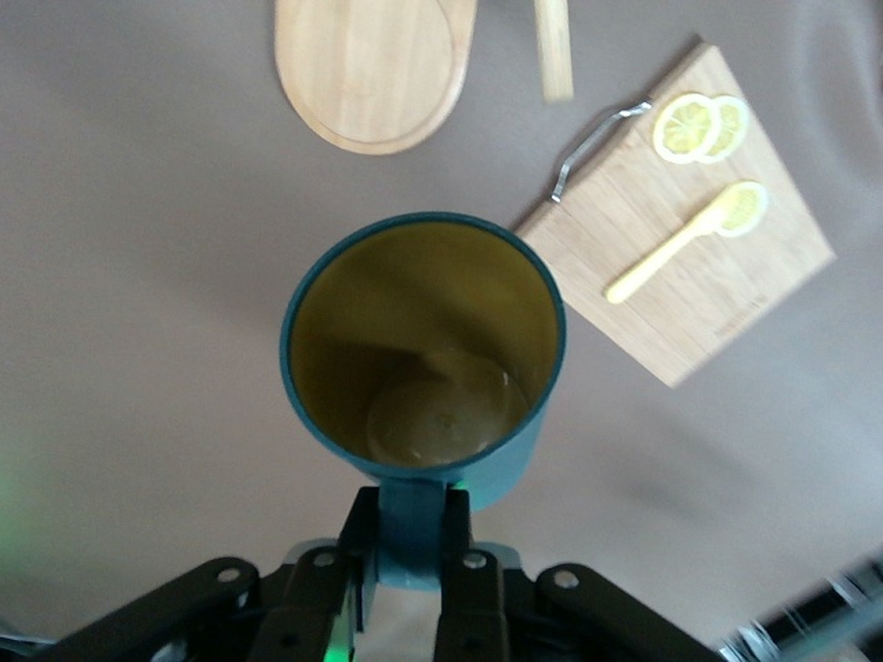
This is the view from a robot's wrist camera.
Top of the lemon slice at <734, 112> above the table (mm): 19
